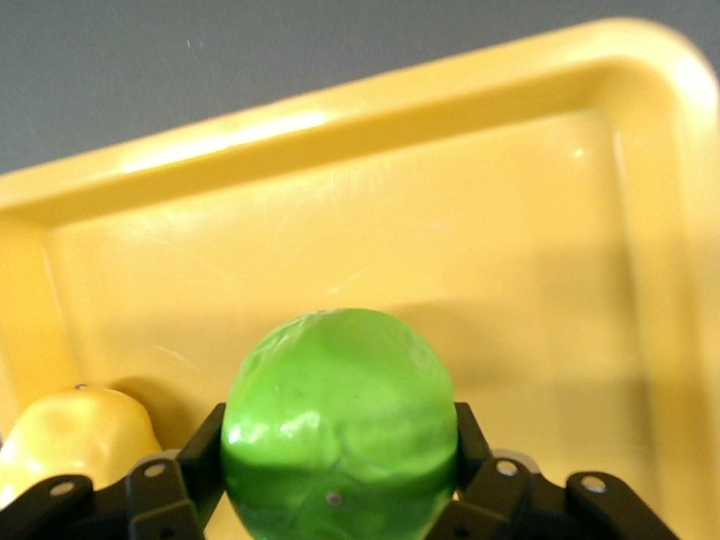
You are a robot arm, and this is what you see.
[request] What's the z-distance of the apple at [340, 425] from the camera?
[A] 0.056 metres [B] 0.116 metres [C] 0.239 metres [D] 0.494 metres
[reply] B
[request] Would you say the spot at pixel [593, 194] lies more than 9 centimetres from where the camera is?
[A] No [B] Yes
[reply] B
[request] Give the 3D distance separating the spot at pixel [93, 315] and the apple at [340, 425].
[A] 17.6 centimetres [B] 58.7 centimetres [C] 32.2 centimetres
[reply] A
